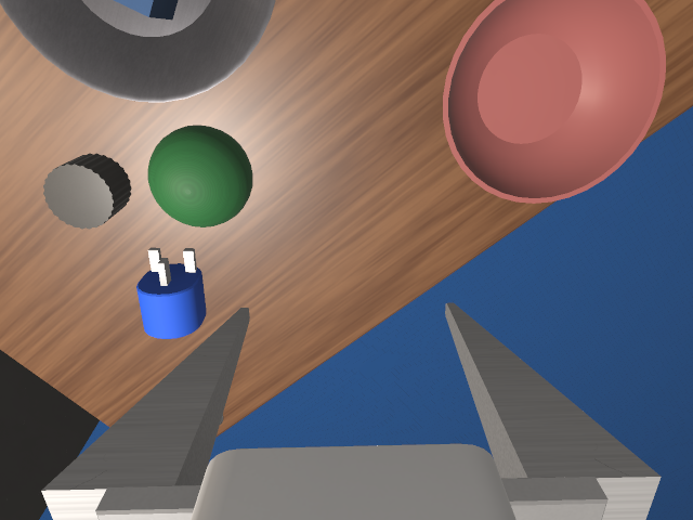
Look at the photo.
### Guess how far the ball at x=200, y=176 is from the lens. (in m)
About 0.24 meters

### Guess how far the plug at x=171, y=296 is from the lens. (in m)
About 0.28 meters

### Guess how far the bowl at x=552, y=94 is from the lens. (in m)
About 0.28 meters

